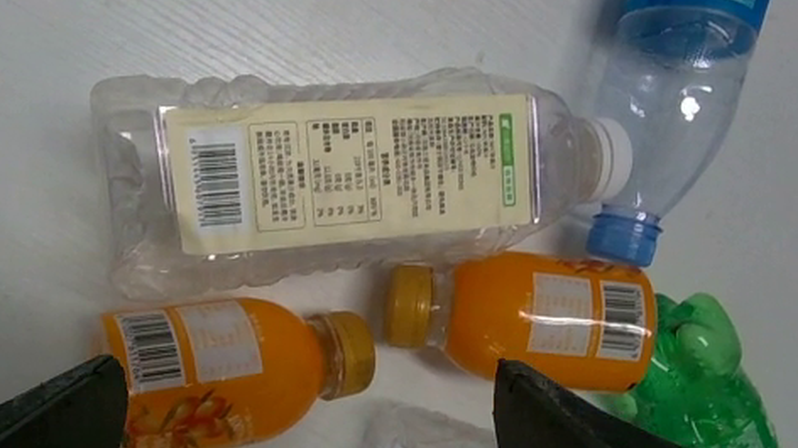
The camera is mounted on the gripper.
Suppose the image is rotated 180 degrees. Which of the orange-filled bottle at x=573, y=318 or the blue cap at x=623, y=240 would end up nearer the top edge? the orange-filled bottle
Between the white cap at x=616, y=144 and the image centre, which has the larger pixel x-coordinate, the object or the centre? the object
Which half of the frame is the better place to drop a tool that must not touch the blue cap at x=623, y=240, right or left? left
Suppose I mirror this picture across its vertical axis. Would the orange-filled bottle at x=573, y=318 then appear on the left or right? left
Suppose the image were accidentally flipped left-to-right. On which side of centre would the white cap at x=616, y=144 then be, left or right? left
